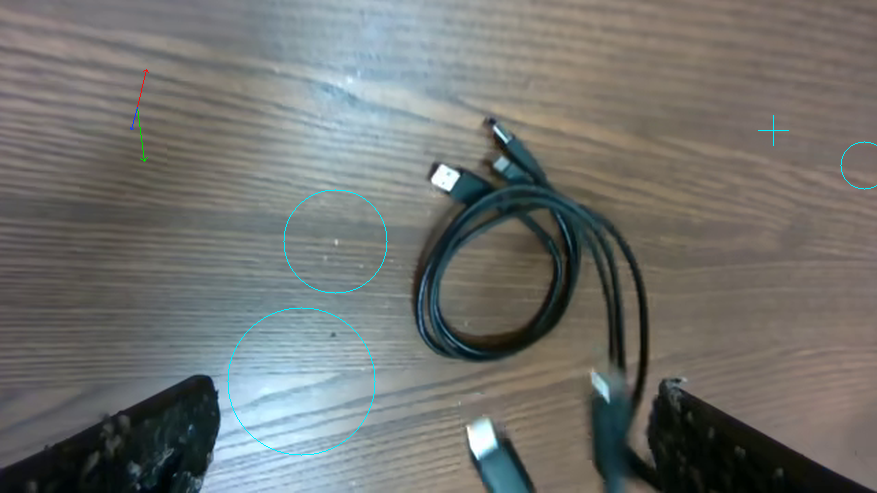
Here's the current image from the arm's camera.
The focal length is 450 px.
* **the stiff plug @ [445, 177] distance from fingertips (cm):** 16.5
